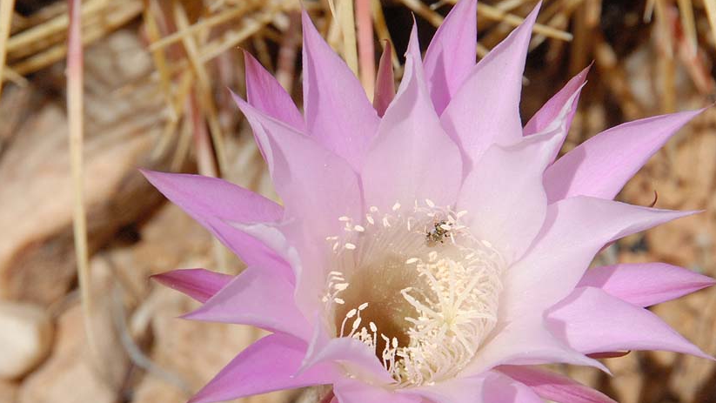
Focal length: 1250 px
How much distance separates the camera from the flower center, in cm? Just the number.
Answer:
22.5
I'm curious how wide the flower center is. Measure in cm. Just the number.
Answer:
3.2
